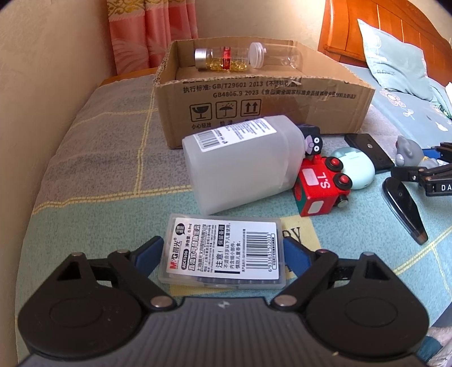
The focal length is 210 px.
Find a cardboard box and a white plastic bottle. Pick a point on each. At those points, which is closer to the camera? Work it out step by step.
Cardboard box: at (322, 94), depth ~ 18.7 cm
White plastic bottle: at (240, 163), depth ~ 13.5 cm
Comparison: 13.5 < 18.7
Answer: white plastic bottle
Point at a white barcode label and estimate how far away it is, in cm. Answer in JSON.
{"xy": [231, 134], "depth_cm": 13.8}
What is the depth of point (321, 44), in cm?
83.0
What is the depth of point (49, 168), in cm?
19.6
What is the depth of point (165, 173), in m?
0.20
